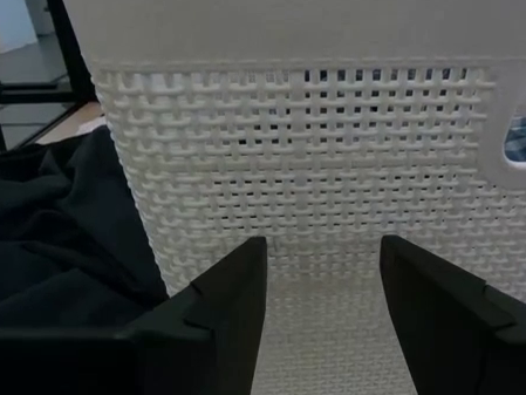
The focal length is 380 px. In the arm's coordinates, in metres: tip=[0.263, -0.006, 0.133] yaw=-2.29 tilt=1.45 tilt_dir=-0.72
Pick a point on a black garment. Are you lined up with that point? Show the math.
Black garment: at (33, 259)
Spot straight below the gripper: (321, 250)
Offset right in the image ~ -0.151 m
Offset up in the image ~ 0.079 m, ignoring height (the point only appears below the landing spot because of the viewpoint)
Image right, in the arm's axes = (cos(yaw), sin(yaw)) = (cos(-2.29), sin(-2.29)) = (-0.659, -0.752)
Image up, in the arm's axes = (-sin(yaw), cos(yaw)) = (0.752, -0.659)
Move = offset right * image right + offset up * image up = -0.151 * (-0.659, -0.752) + 0.079 * (0.752, -0.659) = (0.159, 0.061) m
Goal = tip + move = (0.263, -0.006) + (0.159, 0.061) = (0.422, 0.055) m
Length of the move = sqrt(0.159**2 + 0.061**2) = 0.170 m
Lined up (within 0.02 m)? 0.170 >= 0.02, so no
